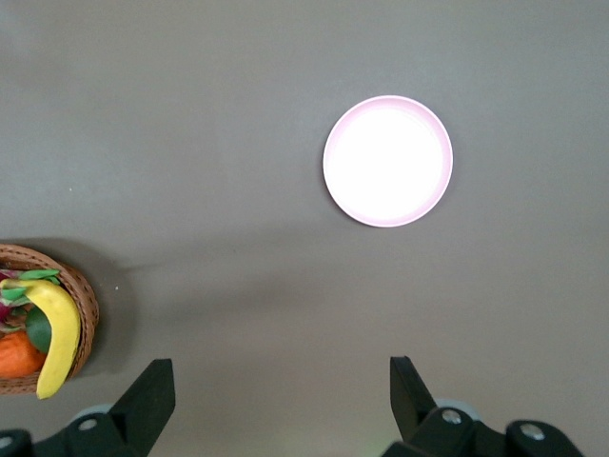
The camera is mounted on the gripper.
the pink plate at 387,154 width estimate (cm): 19.7
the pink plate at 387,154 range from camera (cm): 57.5
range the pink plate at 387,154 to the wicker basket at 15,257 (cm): 58.7
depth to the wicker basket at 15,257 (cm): 54.8
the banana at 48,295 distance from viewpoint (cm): 51.9
